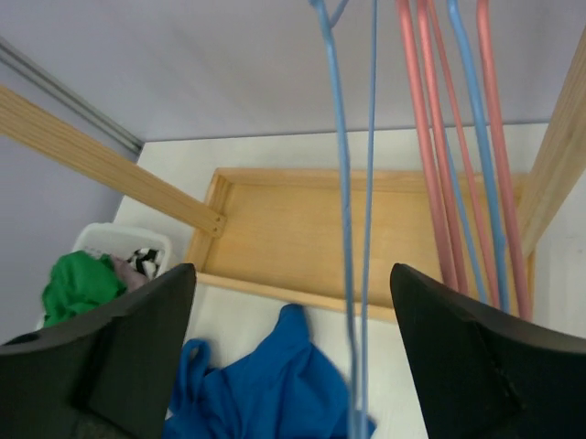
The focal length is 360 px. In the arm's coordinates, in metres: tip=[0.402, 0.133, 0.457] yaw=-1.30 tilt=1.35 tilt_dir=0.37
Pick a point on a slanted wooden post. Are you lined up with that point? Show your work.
Slanted wooden post: at (25, 123)
Going straight down, the gripper lands at: (413, 361)
Offset right in the picture ≈ -0.343 m
Offset up in the picture ≈ 0.230 m
Picture right, in the arm's axes = (cos(yaw), sin(yaw)) = (cos(-1.30), sin(-1.30)) = (0.267, -0.964)
Picture up, in the arm's axes = (-sin(yaw), cos(yaw)) = (0.964, 0.267)
Move = offset right × picture right + offset up × picture up = -0.343 × (0.267, -0.964) + 0.230 × (0.964, 0.267) = (0.130, 0.392) m
Goal = tip + move = (0.402, 0.133) + (0.130, 0.392) = (0.532, 0.525) m
Length of the move = √(0.130² + 0.392²) = 0.413 m
Lined up (within 0.02 m)? 0.413 ≥ 0.02, so no
